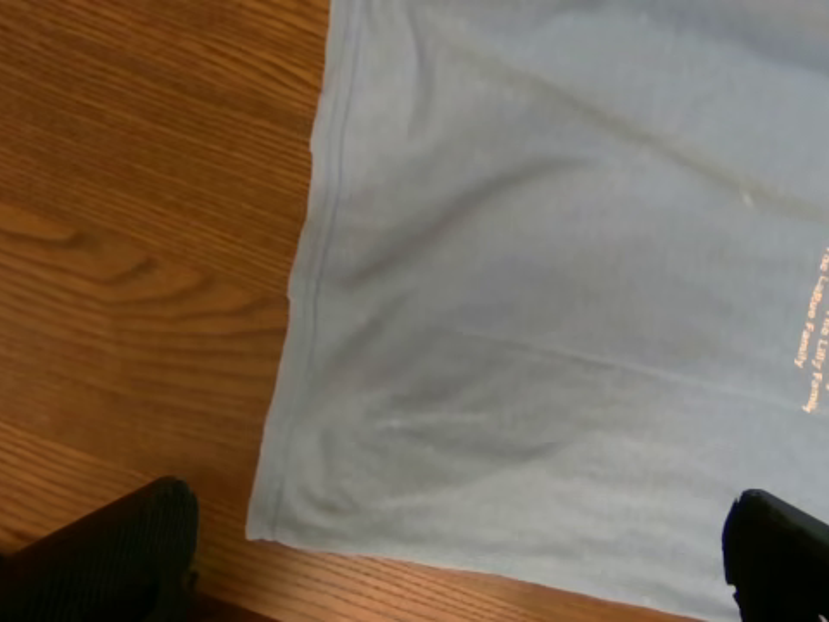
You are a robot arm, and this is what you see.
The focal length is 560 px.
Q1. How far must I translate sideways so my jaws align with the T-shirt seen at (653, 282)? No need to be exact. Tell me briefly.
A1. Estimate: 4 inches right.

Q2. From the tips of the fingers, how far forward along the approach axis is the T-shirt? No need to be exact. Tell me briefly.
A2. About 7 inches, forward only.

